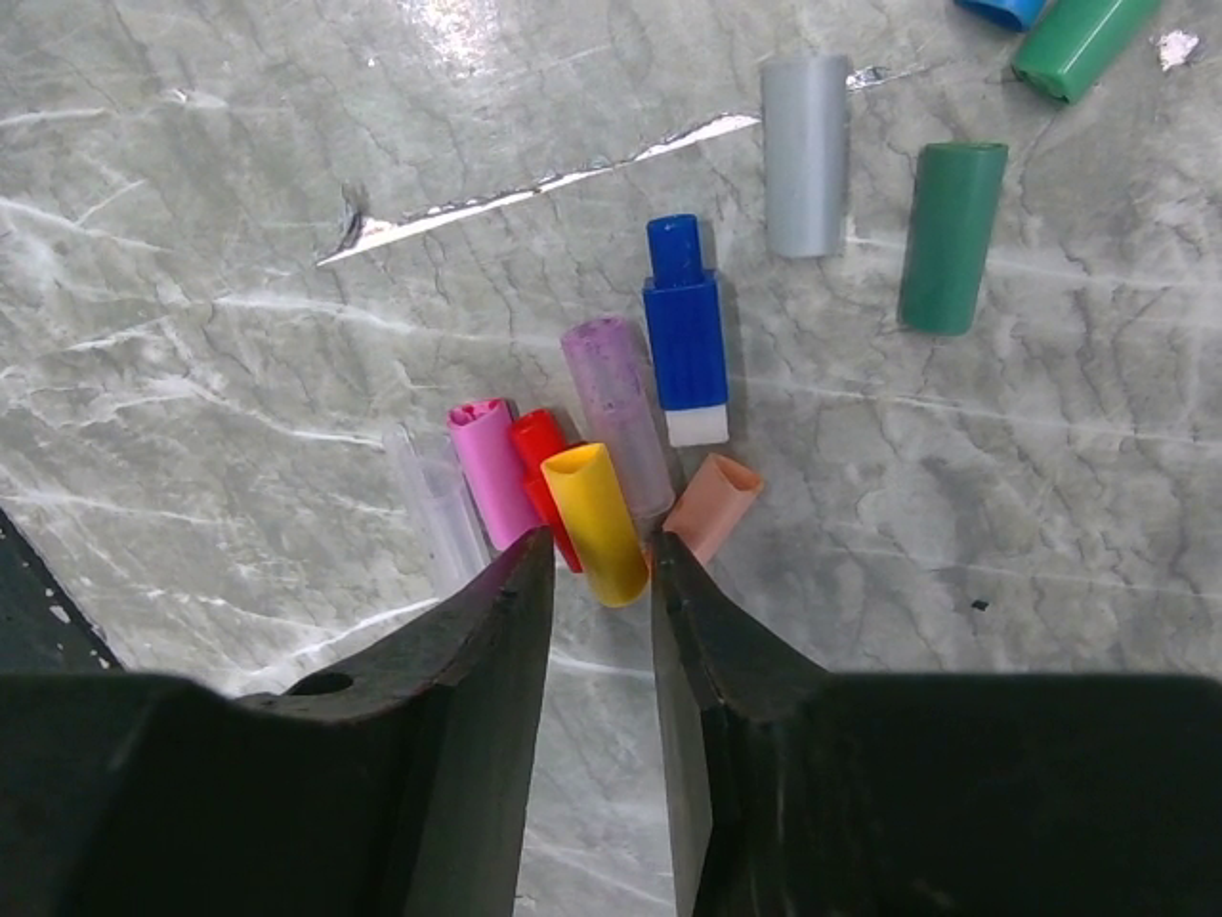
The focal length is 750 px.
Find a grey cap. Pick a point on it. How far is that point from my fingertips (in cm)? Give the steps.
Where the fingertips would meet: at (598, 547), depth ~ 14.9 cm
Grey cap: at (804, 86), depth ~ 11.4 cm
Ahead = object depth - fingertip depth = 11.4 - 14.9 = -3.5 cm
Right of the fingertips ~ 3.3 cm
Down from the fingertips ~ -7.5 cm
Total distance = sqrt(ahead**2 + right**2 + down**2) = sqrt((-3.5)**2 + 3.3**2 + (-7.5)**2) = 8.9 cm
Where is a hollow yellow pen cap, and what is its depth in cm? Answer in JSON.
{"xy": [579, 476], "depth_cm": 13.6}
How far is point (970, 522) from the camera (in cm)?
15.6
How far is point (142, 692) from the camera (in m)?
0.034
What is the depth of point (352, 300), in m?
0.146
